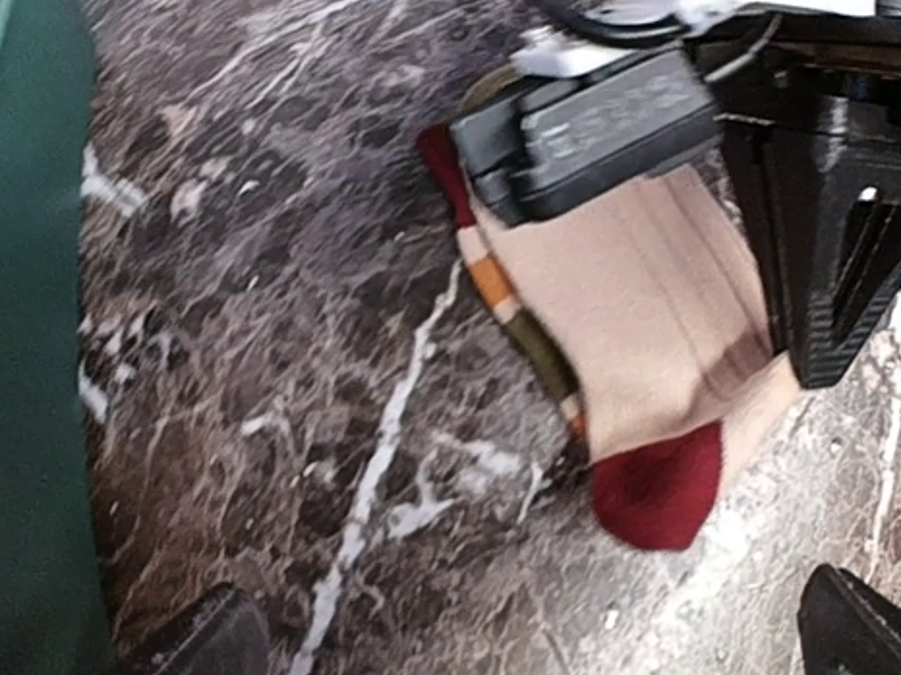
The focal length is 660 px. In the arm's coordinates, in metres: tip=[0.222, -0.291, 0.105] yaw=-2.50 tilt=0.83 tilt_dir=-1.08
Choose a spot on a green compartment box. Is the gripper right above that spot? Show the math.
Green compartment box: pixel (14, 631)
Going straight down, the gripper lands at: (482, 582)
Offset right in the image ≈ -0.110 m
Offset up in the image ≈ -0.018 m
Image right, in the arm's axes = (cos(yaw), sin(yaw)) = (cos(-2.50), sin(-2.50)) = (-0.801, -0.598)
Image up, in the arm's axes = (-sin(yaw), cos(yaw)) = (0.598, -0.801)
Move = offset right × image right + offset up × image up = -0.110 × (-0.801, -0.598) + (-0.018) × (0.598, -0.801) = (0.077, 0.080) m
New position = tip + move = (0.222, -0.291) + (0.077, 0.080) = (0.299, -0.211) m
Length of the move = √(0.077² + 0.080²) = 0.111 m
Lined up (within 0.02 m)? 0.111 ≥ 0.02, so no
